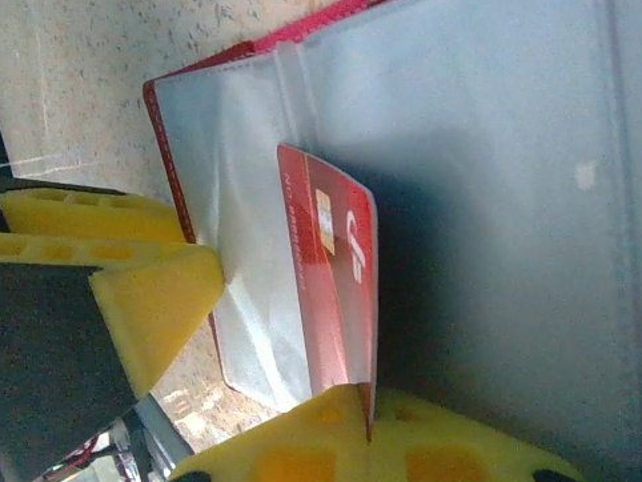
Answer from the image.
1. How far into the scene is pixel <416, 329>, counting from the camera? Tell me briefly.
Measured from the camera, pixel <416, 329> is 95 millimeters away.
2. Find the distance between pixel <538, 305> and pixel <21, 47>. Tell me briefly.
A straight line from pixel <538, 305> to pixel <21, 47> would be 380 millimeters long.
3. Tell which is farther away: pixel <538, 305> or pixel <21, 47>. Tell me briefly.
Comparing how far pixel <538, 305> and pixel <21, 47> are from the camera, the farther is pixel <21, 47>.
